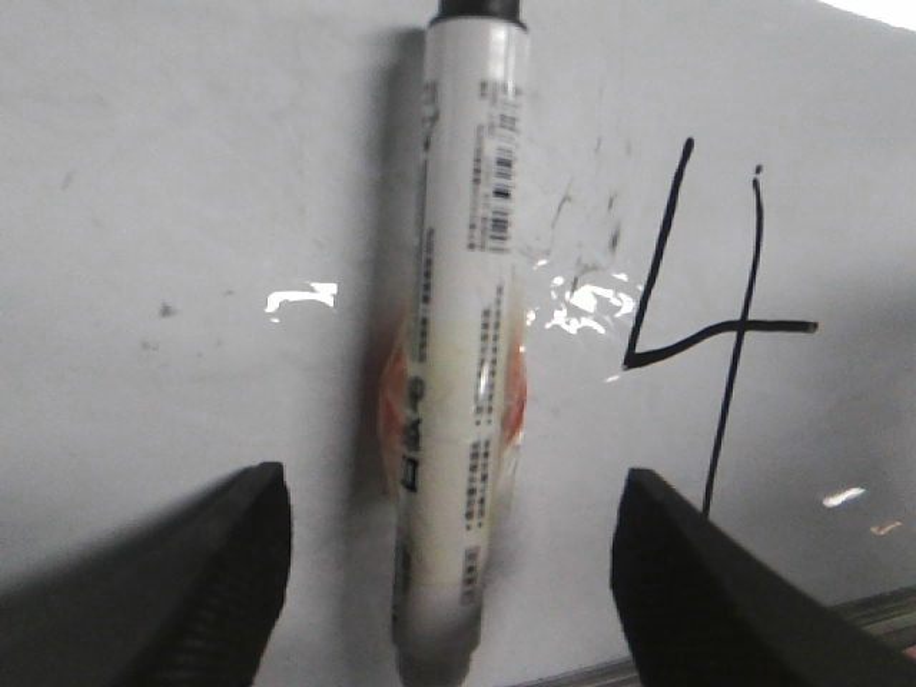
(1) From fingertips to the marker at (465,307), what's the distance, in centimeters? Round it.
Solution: The marker at (465,307) is located 3 cm from the end effector's fingertips.
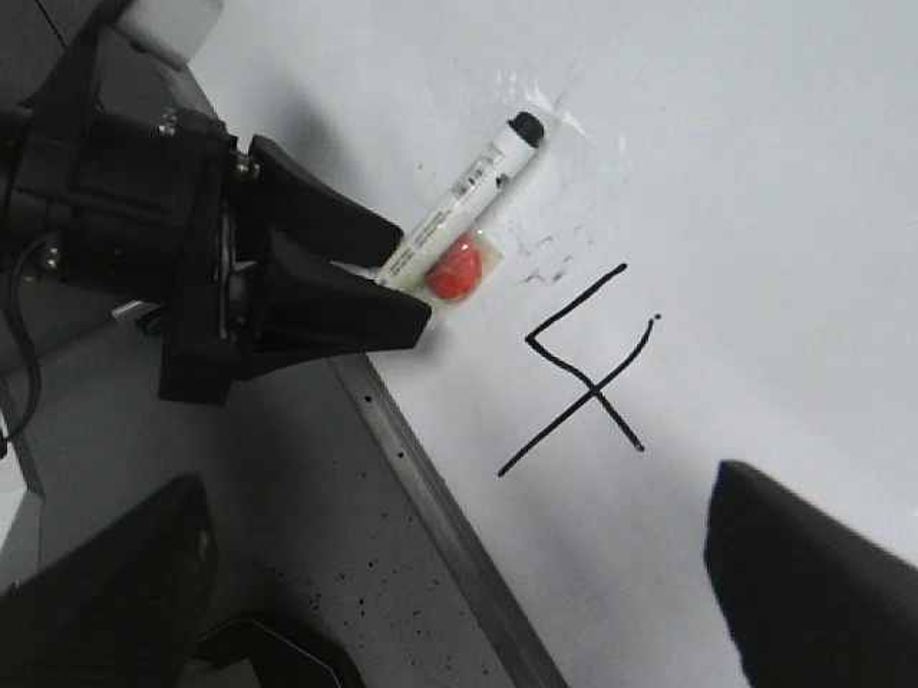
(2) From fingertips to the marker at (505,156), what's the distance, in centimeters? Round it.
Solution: The marker at (505,156) is located 18 cm from the end effector's fingertips.
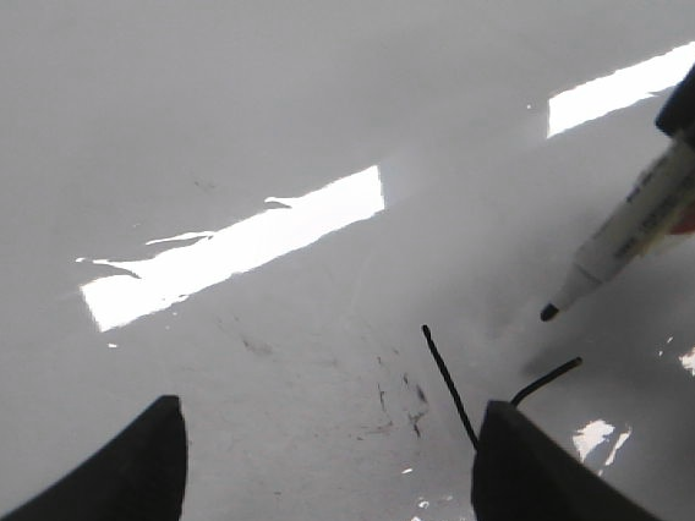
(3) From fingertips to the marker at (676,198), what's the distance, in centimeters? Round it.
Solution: The marker at (676,198) is located 14 cm from the end effector's fingertips.
